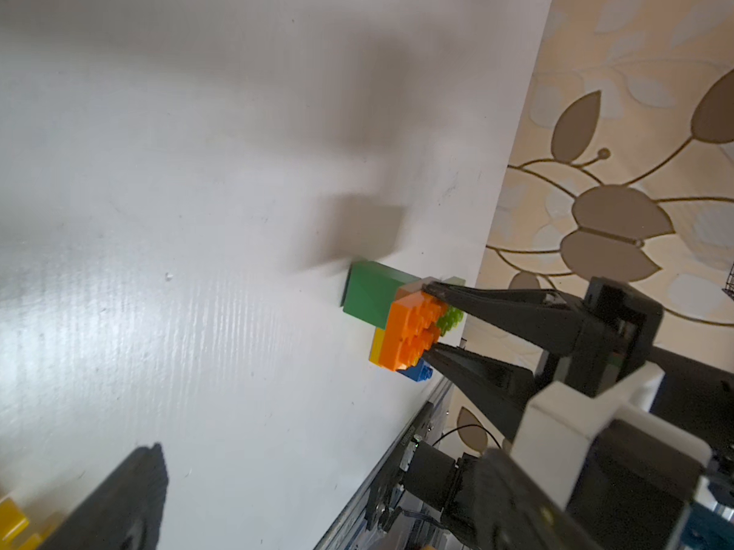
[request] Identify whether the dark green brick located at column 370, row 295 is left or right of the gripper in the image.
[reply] Aligning the TCP with the dark green brick located at column 370, row 295 requires a shift to the right.
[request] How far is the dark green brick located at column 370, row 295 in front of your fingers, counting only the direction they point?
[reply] The remaining forward travel before the fingers are even with the dark green brick located at column 370, row 295 is 6.3 inches.
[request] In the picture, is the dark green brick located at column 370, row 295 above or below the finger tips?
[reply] The dark green brick located at column 370, row 295 appears above the finger tips in the picture.
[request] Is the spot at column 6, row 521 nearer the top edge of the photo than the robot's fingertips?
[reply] No.
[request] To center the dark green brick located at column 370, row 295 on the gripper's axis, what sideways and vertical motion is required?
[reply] To line the gripper up with the dark green brick located at column 370, row 295 in its own frame, it should move 1.3 inches right and 2.5 inches down.
